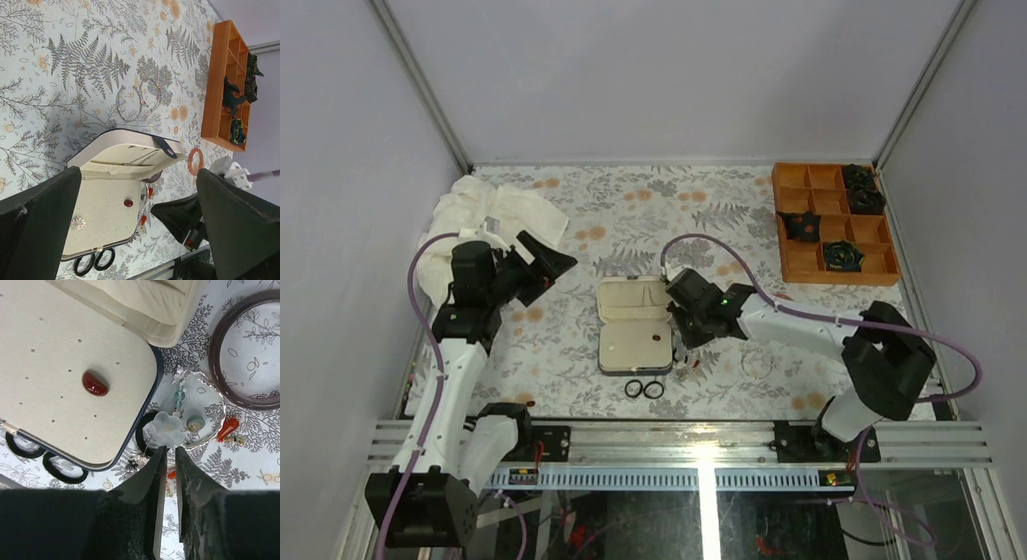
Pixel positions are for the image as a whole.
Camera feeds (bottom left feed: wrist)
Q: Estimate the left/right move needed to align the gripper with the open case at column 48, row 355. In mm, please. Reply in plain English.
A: Roughly 77 mm left for the open case at column 48, row 355.
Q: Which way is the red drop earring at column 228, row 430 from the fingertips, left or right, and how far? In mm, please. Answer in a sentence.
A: I'd say 45 mm right.
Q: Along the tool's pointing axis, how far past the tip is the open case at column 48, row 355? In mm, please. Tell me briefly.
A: 41 mm more.
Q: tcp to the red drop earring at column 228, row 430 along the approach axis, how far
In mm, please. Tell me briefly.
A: Estimated 29 mm.
